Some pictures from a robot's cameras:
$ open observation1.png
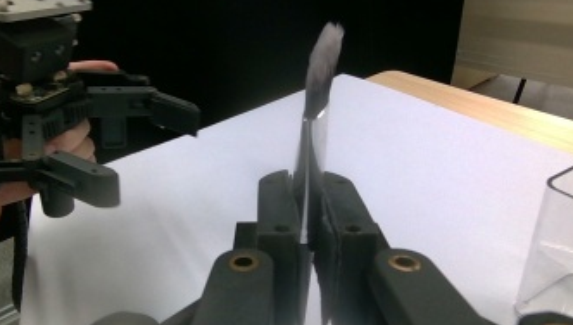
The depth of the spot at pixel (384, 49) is 1117 millimeters.
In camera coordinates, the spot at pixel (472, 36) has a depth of 1576 millimeters.
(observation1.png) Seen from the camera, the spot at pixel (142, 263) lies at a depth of 326 millimeters.
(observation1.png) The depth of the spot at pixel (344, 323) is 80 millimeters.
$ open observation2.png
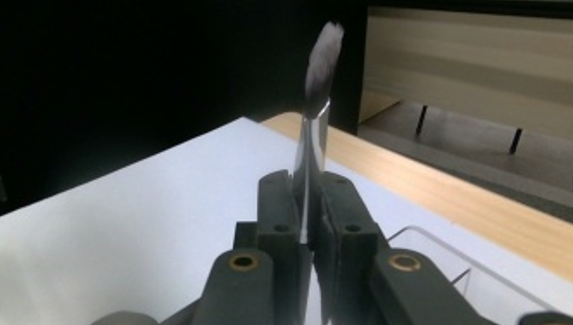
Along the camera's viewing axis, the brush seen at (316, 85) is 88 millimeters out.
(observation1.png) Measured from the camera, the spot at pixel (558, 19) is 1306 millimeters away.
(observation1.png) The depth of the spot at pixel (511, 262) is 271 millimeters.
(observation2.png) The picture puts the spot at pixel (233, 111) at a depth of 1027 millimeters.
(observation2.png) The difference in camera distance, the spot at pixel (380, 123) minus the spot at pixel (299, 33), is 968 millimeters.
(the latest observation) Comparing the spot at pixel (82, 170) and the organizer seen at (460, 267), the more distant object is the spot at pixel (82, 170).
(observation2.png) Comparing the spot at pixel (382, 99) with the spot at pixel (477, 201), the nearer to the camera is the spot at pixel (477, 201).
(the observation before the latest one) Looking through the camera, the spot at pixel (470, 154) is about 388 millimeters away.
